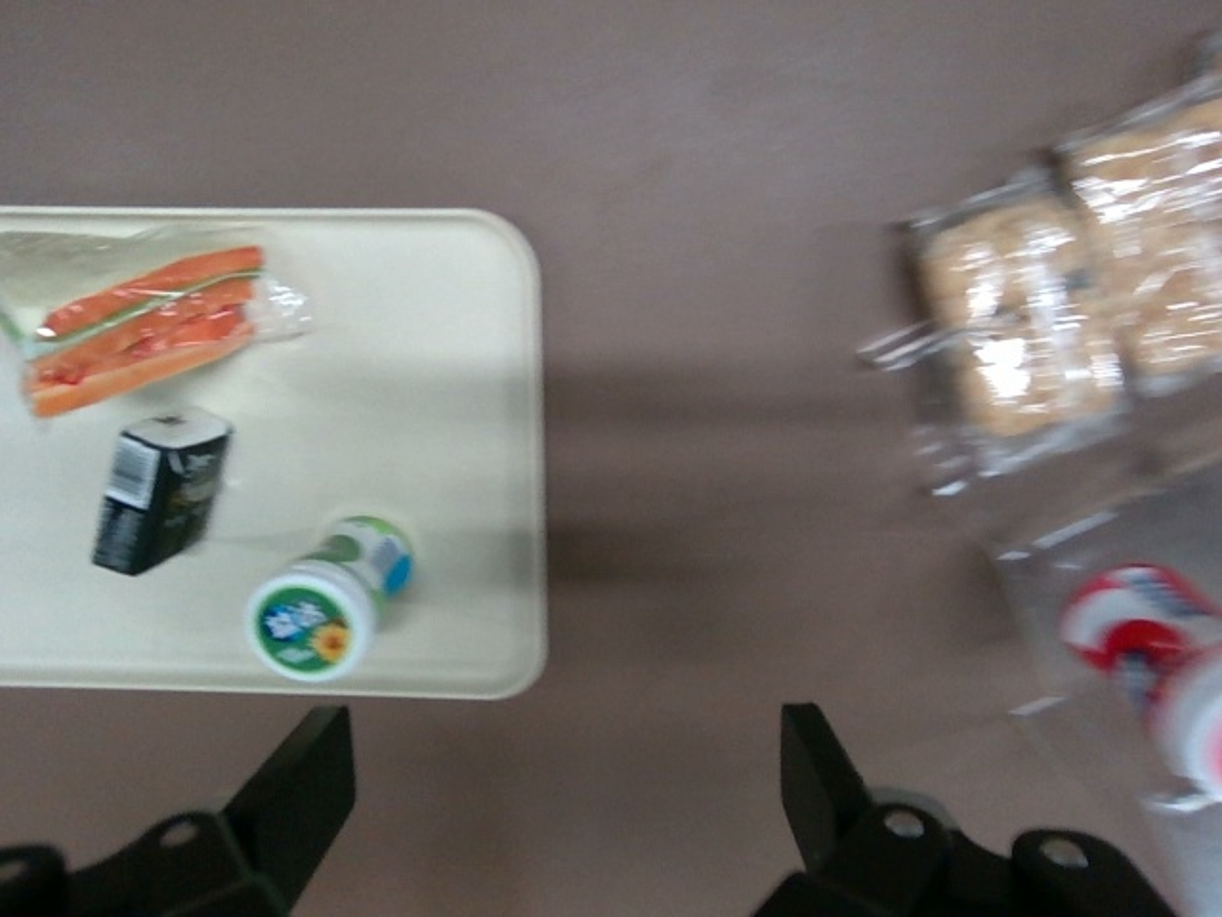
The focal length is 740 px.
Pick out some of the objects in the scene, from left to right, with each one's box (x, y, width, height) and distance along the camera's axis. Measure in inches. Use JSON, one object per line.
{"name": "white tray", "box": [0, 208, 546, 491], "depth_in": 15.2}
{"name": "clear plastic bag", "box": [0, 225, 311, 191], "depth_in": 11.5}
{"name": "black box", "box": [94, 409, 137, 166], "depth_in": 13.7}
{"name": "white green bottle", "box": [246, 516, 166, 166], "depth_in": 12.9}
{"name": "packaged cookie", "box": [909, 170, 214, 294], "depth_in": 12.5}
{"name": "packaged cookie", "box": [1058, 76, 164, 316], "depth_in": 12.2}
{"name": "red white bottle", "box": [1060, 564, 162, 233], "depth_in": 10.8}

